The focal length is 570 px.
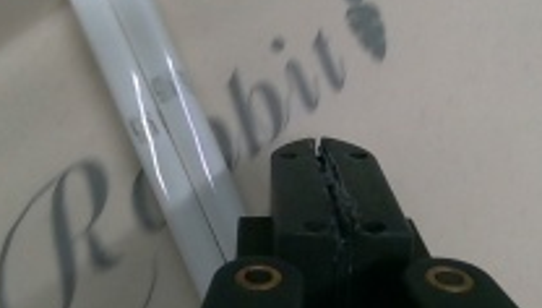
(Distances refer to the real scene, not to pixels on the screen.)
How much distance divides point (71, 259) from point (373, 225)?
0.206ft

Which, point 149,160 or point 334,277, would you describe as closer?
point 334,277

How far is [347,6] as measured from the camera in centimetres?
13.4

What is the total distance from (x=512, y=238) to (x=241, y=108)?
0.065m

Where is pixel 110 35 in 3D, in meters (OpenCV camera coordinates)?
(-0.035, -0.026, 0.125)

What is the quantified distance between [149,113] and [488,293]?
0.078m

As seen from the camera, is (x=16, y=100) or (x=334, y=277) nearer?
(x=334, y=277)

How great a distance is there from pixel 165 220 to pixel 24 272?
0.028m

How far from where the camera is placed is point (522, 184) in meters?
0.126

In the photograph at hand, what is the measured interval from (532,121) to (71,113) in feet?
0.340

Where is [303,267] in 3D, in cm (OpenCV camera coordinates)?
(0.4, 1.5, 7.6)

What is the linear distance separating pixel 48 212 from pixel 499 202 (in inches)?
3.75

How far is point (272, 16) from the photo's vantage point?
0.430 ft

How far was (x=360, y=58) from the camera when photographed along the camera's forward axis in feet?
0.429

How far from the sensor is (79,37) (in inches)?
4.87

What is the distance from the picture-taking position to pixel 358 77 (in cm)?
12.9

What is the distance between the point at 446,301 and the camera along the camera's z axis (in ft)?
0.222

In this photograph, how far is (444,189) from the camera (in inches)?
4.87

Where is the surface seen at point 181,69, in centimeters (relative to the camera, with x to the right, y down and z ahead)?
(-2.0, -1.9, 12.5)

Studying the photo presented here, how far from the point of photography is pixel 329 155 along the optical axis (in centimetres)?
9.4
